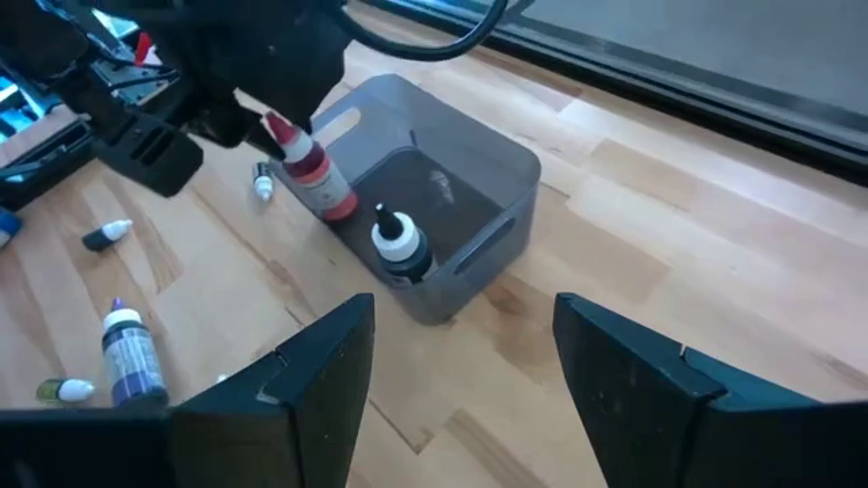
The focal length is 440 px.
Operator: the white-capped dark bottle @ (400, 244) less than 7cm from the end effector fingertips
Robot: no
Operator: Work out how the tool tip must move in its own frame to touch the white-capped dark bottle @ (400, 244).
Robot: 3.0cm left; 4.0cm down; 15.5cm forward
